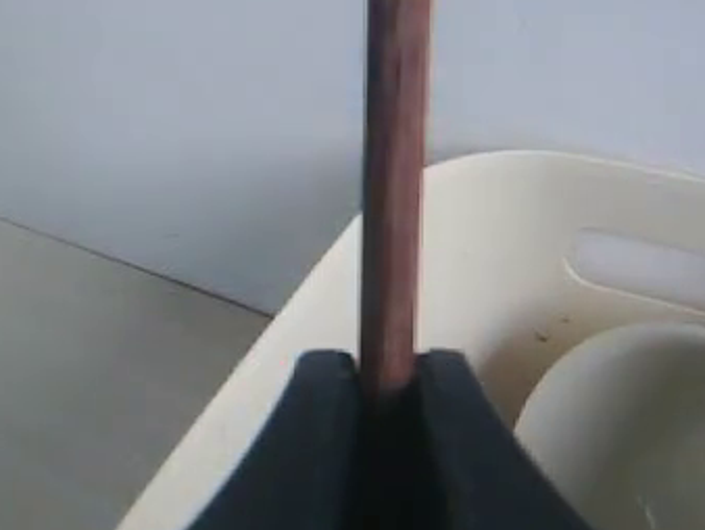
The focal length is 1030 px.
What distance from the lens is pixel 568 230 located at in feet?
1.090

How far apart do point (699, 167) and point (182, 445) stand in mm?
165

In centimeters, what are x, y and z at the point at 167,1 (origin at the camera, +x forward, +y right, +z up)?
(36.9, -6.8, 9.6)

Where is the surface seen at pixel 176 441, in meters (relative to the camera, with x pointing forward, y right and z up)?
(0.442, -0.073, -0.072)

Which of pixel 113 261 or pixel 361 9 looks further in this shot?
pixel 113 261

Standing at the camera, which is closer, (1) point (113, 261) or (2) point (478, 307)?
(2) point (478, 307)

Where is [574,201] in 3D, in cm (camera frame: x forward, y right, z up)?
(32.2, 7.0, 2.0)

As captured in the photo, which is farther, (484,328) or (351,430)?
(484,328)

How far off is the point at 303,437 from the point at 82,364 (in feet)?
1.321

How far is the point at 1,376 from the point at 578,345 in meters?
0.279

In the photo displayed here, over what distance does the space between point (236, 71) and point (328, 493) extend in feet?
0.998

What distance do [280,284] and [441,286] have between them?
0.432 ft

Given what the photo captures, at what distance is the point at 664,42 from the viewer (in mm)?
274

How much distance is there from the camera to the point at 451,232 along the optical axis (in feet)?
1.099

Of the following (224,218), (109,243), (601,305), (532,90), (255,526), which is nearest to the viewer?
(255,526)

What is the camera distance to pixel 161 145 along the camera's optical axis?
0.434 metres

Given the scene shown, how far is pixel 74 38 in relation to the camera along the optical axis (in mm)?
415

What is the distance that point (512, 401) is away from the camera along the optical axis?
37.9 cm

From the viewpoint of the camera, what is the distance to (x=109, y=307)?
50.3cm

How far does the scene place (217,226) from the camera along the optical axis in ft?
1.489

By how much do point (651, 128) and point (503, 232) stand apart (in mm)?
63

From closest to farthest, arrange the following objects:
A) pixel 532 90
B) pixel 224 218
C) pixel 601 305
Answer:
1. pixel 532 90
2. pixel 601 305
3. pixel 224 218

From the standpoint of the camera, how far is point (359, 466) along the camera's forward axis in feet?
0.347
